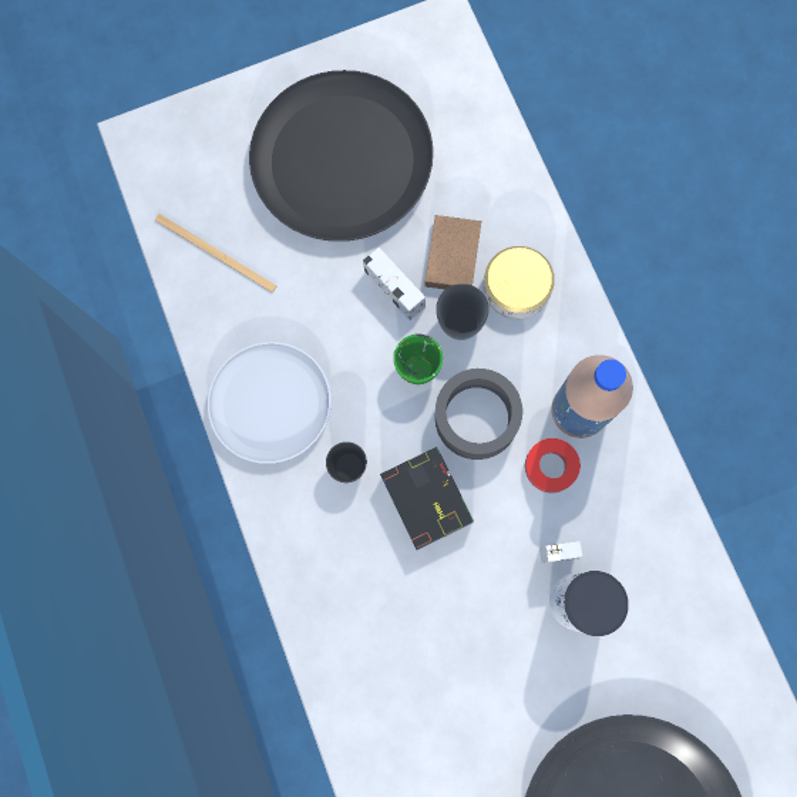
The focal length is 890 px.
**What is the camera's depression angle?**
78 deg

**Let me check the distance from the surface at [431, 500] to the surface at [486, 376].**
15.7 centimetres

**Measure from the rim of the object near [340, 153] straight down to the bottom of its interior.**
1.8 centimetres

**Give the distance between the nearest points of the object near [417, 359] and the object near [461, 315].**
1.8 centimetres

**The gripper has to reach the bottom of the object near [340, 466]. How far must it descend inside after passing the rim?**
3.8 centimetres

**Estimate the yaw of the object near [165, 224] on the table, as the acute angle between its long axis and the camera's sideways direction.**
33 deg

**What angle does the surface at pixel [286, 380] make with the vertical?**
90 deg

